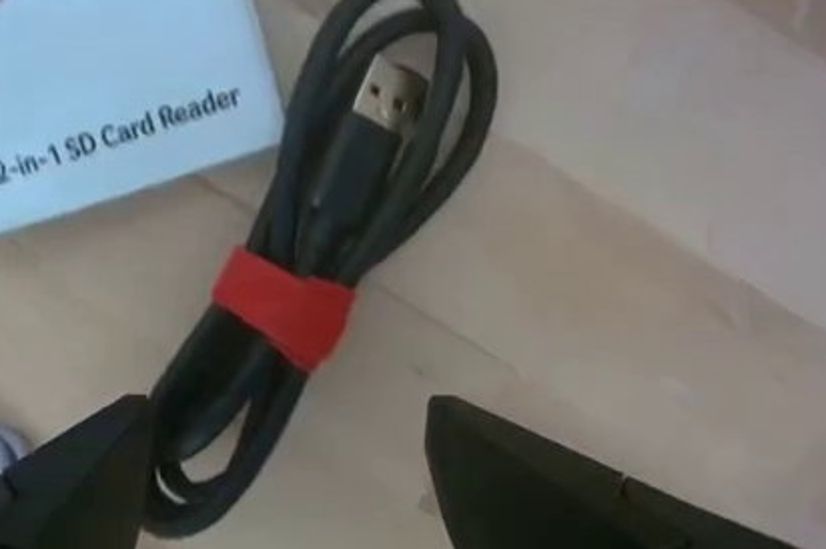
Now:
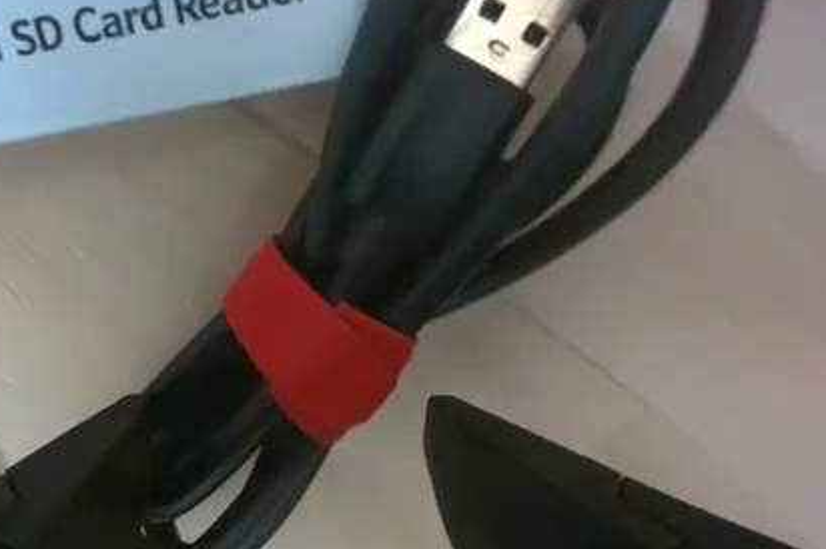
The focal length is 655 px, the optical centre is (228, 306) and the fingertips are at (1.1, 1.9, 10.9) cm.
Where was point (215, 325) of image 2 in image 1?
[210, 313]
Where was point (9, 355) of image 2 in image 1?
[59, 370]
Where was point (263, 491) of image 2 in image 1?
[259, 429]
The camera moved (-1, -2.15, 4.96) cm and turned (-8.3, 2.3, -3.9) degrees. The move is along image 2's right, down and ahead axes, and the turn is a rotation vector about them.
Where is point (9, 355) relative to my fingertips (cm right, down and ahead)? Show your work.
In image 1: (59, 370)
Lens distortion: small
With the camera's turn undone = (59, 370) rotated by (8.3, -2.3, 3.9) degrees = (30, 262)
Disparity in y = 262 - 355 = -93 px
Pixels from centre = 262 - 306 = -44 px
Depth = (focal length * move down - pixels from centre * move ahead) / disparity = (655 * (-2.15) - (-44) * 4.96) / (-93) = (-1408.25 - (-218.24)) / (-93) = -1190.01 / (-93) = 12.8 cm
Right of the camera = (x - centre x) * depth / focal length = (9 - 228) * 12.8 / 655 = -4.3 cm
Down from the camera = (y - centre y) * depth / focal length = (355 - 306) * 12.8 / 655 = 1.0 cm
Offset = (right, down, depth) - fingertips = (-4.3, 1.0, 12.8) - (1.1, 1.9, 10.9) = (-5.4, -0.9, 1.9) cm
Between the fingers? no
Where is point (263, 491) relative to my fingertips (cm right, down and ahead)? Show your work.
In image 1: (259, 429)
Lens distortion: small
With the camera's turn undone = (259, 429) rotated by (8.3, -2.3, 3.9) degrees = (227, 334)
Disparity in y = 334 - 491 = -157 px
Pixels from centre = 334 - 306 = 28 px
Depth = (focal length * move down - pixels from centre * move ahead) / disparity = (655 * (-2.15) - 28 * 4.96) / (-157) = (-1408.25 - 138.88) / (-157) = -1547.13 / (-157) = 9.9 cm
Right of the camera = (x - centre x) * depth / focal length = (263 - 228) * 9.9 / 655 = 0.5 cm
Down from the camera = (y - centre y) * depth / focal length = (491 - 306) * 9.9 / 655 = 2.8 cm
Offset = (right, down, depth) - fingertips = (0.5, 2.8, 9.9) - (1.1, 1.9, 10.9) = (-0.6, 0.9, -1.0) cm
Between the fingers? yes
